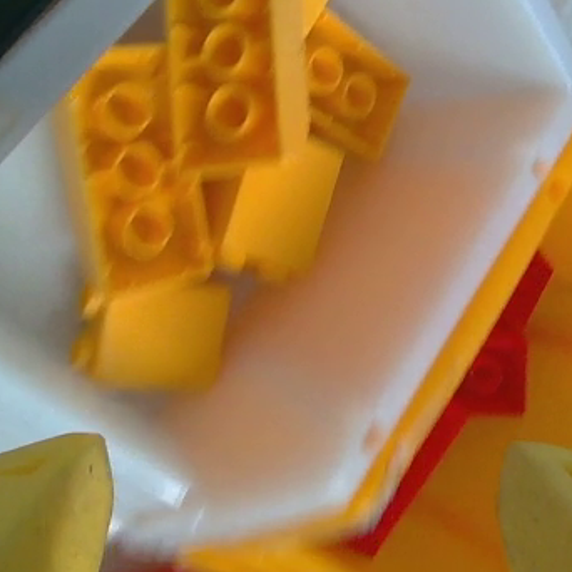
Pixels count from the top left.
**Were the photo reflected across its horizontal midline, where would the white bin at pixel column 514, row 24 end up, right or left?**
right

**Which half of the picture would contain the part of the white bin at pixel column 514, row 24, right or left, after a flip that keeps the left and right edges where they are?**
right

